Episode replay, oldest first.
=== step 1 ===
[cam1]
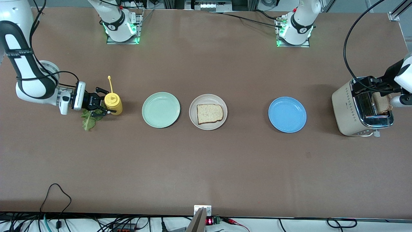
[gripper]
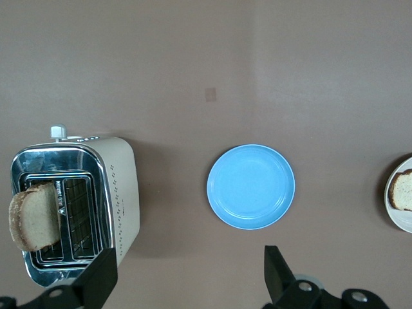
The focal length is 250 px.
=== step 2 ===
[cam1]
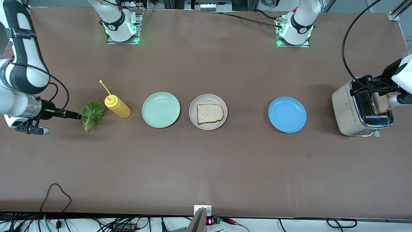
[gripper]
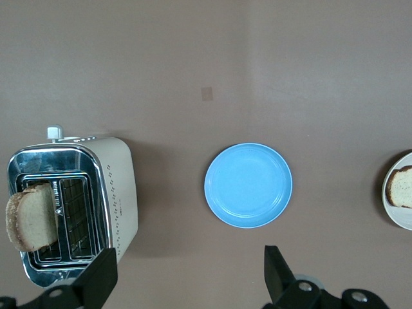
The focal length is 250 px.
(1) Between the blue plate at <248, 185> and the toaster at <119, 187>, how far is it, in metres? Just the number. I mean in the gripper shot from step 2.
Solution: 0.28
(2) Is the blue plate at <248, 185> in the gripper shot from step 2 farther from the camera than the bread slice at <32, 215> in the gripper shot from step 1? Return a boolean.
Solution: true
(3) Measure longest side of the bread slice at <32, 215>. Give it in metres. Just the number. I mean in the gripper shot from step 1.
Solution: 0.10
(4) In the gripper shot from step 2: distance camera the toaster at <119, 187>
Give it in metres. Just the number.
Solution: 0.46
